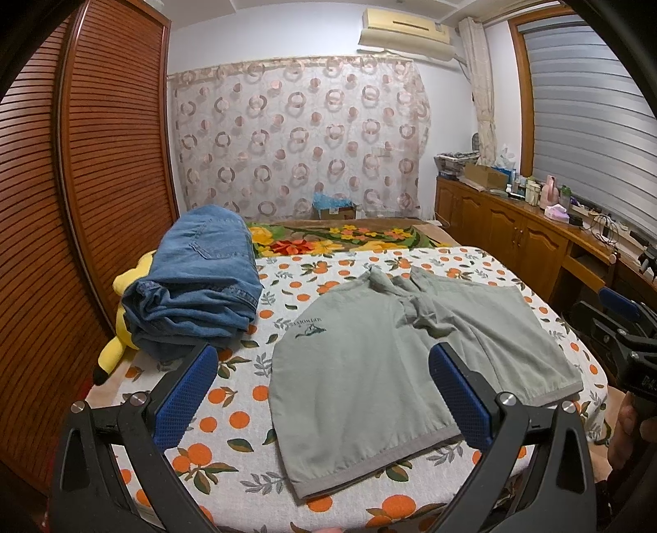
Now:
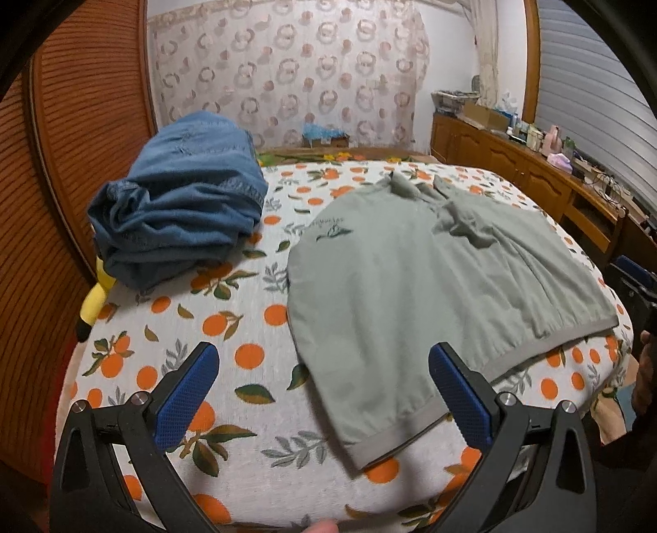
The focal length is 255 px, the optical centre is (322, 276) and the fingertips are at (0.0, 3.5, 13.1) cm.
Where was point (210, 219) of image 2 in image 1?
[215, 318]
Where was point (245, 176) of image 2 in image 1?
[242, 284]
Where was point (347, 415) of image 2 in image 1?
[299, 464]
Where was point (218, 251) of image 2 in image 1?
[221, 341]
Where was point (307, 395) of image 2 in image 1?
[275, 449]
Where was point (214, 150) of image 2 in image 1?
[220, 255]
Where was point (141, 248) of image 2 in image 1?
[163, 333]
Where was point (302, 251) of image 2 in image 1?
[283, 347]
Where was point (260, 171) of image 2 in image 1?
[256, 274]
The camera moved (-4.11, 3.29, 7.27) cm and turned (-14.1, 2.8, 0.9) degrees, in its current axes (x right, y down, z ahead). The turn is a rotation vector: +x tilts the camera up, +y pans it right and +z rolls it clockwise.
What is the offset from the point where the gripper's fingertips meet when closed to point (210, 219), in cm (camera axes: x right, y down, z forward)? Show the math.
Match in image 1: (215, 318)
Lens distortion: too large to triangulate
Depth by eye ≈ 20.2 cm
Right of the camera ≈ -9.7 cm
Down from the camera ≈ -5.0 cm
From the fingertips = (right, down, depth) − fingertips = (-9.7, -5.0, 20.2) − (0.0, 3.5, 13.1) = (-9.7, -8.5, 7.1) cm
Is that point where the fingertips would close? no
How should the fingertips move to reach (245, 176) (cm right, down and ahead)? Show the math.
Match in image 1: (242, 284)
Lens distortion: too large to triangulate
Depth by eye ≈ 22.5 cm
Right of the camera ≈ -7.5 cm
Down from the camera ≈ -9.8 cm
From the fingertips = (right, down, depth) − fingertips = (-7.5, -9.8, 22.5) − (0.0, 3.5, 13.1) = (-7.5, -13.3, 9.4) cm
Is that point where the fingertips would close? no
